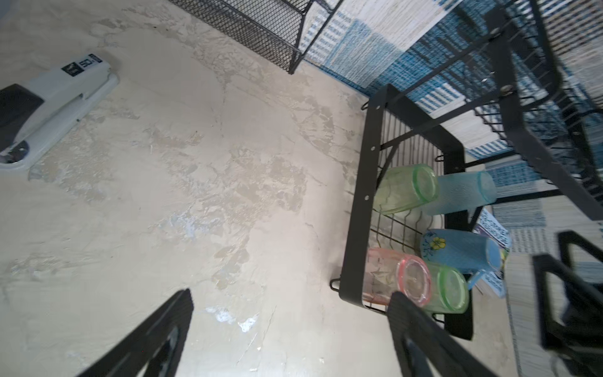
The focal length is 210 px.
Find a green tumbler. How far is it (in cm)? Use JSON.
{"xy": [404, 189], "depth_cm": 35.7}
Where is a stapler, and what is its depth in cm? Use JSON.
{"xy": [55, 107], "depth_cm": 22.5}
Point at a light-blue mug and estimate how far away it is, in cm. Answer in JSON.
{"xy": [460, 249], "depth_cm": 38.9}
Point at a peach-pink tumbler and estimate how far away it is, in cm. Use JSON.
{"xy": [398, 281], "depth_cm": 28.2}
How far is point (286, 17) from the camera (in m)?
0.337
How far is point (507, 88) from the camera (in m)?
0.234
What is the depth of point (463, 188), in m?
0.401
